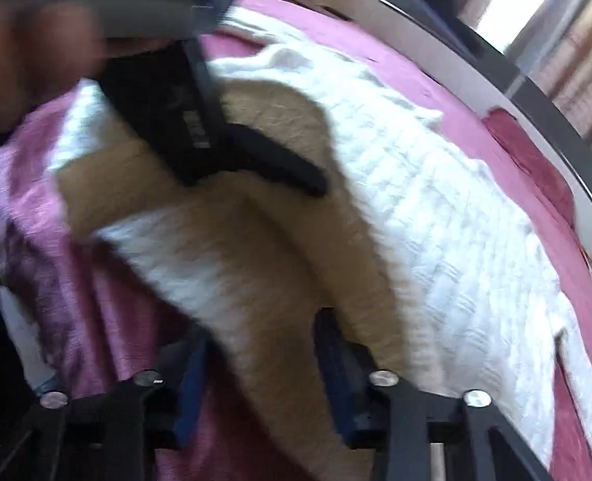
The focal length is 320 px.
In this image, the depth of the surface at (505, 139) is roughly 1313 mm.
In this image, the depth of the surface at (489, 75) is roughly 1439 mm.
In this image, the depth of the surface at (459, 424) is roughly 66 mm.
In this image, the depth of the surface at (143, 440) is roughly 56 mm.
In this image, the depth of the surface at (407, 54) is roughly 1628 mm.
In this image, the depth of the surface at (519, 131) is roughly 1338 mm.
